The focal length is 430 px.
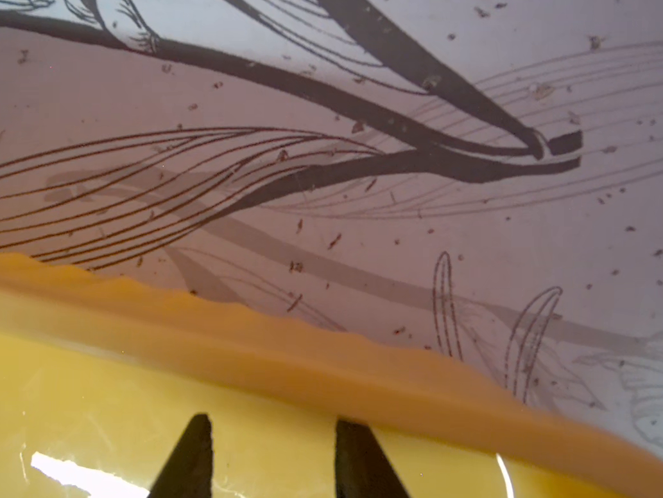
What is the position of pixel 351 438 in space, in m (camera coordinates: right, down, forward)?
(0.003, 0.034, 0.090)

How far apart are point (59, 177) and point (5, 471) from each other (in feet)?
0.266

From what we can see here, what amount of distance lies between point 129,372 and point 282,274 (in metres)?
0.050

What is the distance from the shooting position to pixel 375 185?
12.4 cm

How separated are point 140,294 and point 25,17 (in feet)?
0.281

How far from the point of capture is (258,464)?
126 millimetres

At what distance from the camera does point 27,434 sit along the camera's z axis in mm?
122

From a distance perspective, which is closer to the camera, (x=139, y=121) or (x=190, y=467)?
(x=190, y=467)

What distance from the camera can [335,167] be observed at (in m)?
0.123

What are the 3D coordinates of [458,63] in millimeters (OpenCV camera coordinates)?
(35, -49, 122)

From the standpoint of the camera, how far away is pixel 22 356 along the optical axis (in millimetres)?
119

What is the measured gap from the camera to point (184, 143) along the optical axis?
4.71 inches

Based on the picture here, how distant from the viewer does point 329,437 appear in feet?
0.413

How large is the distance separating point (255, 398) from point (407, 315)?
47 millimetres

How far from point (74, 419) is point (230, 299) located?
5.5 cm

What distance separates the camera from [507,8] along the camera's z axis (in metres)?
0.121

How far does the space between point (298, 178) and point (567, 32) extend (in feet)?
0.272

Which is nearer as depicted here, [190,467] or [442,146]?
[190,467]

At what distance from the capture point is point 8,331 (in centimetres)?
11.7

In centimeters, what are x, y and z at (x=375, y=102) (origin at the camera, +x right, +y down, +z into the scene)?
(1.2, -3.9, 12.2)
